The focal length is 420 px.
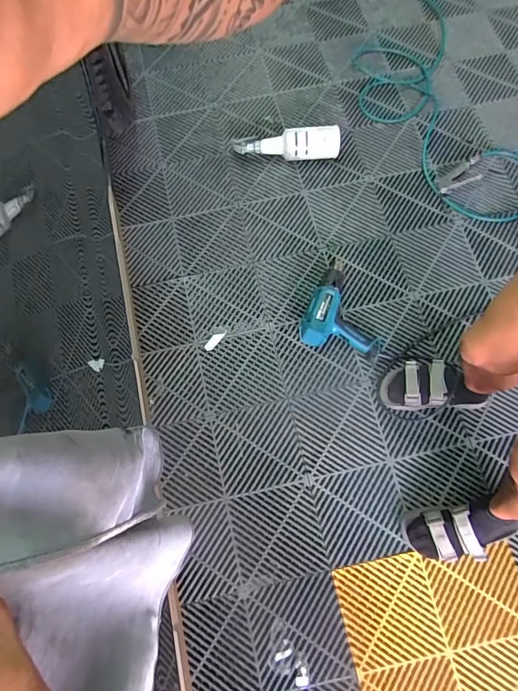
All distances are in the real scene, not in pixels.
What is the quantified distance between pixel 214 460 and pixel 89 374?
1.303 ft

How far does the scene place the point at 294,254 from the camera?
1254 millimetres

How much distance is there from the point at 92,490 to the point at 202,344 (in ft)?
3.10

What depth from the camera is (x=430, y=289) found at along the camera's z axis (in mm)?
1201

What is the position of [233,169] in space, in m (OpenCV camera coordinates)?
(-0.084, -0.562, 1.383)

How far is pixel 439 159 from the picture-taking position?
1389 millimetres

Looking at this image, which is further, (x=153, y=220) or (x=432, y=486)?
(x=153, y=220)

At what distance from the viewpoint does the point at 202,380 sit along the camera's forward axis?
43.87 inches

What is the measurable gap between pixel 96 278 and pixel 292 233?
0.59m

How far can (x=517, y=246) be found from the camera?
1251 mm

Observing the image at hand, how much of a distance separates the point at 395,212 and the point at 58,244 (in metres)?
1.00

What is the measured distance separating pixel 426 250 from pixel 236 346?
2.053 ft

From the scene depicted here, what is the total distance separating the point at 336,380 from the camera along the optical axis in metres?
1.11

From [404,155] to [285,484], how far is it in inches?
42.38

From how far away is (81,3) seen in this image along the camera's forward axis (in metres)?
0.16

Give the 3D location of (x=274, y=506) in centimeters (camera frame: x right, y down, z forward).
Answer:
(3.7, 39.0, 100.5)

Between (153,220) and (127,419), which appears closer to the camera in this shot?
(127,419)

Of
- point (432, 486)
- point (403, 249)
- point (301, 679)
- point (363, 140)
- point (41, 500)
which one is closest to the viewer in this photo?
point (41, 500)

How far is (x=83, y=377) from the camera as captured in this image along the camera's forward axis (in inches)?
42.82

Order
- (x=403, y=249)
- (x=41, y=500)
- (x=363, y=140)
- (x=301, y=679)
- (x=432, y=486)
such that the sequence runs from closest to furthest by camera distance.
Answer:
(x=41, y=500) < (x=301, y=679) < (x=432, y=486) < (x=403, y=249) < (x=363, y=140)

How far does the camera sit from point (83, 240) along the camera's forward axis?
4.155ft

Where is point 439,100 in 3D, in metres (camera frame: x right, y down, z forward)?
(0.613, -0.831, 1.486)

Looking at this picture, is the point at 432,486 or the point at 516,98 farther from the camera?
the point at 516,98
